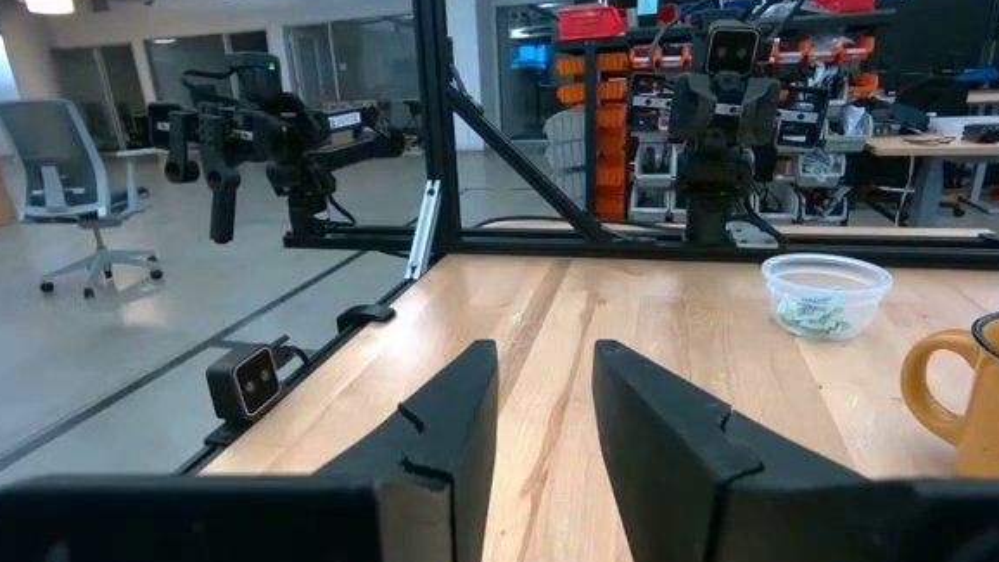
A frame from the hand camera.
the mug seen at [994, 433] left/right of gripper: right
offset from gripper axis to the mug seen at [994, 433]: 25.5 cm to the right, then 12.9 cm down
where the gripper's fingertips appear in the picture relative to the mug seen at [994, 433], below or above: above
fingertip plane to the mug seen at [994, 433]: 14.6 cm
